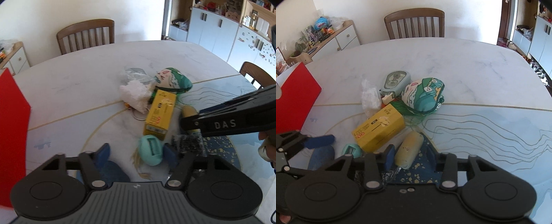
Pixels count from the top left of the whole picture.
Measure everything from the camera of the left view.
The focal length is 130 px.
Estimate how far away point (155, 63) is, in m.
0.322
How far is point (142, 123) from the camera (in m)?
0.198
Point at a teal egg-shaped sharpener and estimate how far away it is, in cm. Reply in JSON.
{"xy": [150, 150], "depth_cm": 14.2}
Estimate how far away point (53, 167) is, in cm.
7.4
